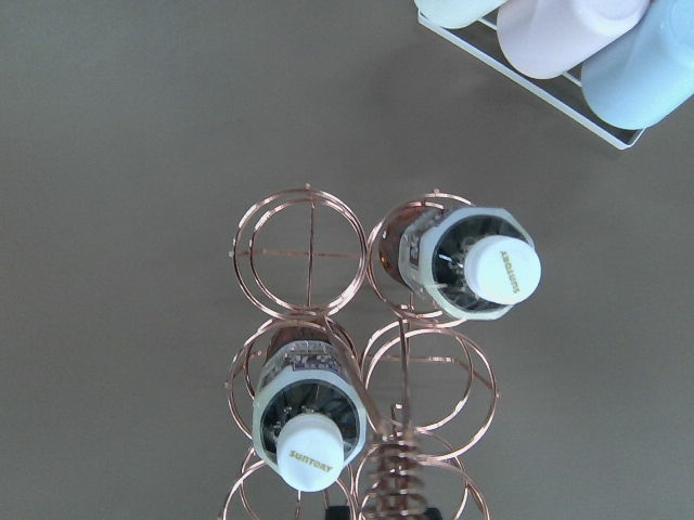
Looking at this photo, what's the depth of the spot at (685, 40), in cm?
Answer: 34.0 centimeters.
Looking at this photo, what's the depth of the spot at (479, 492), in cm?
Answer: 49.8 centimeters.
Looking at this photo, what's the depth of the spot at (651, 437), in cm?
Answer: 47.9 centimeters.
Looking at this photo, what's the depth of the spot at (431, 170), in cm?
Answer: 49.0 centimeters.
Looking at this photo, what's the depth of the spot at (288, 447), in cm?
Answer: 24.5 centimeters.
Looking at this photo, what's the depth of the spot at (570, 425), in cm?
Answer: 48.6 centimeters.
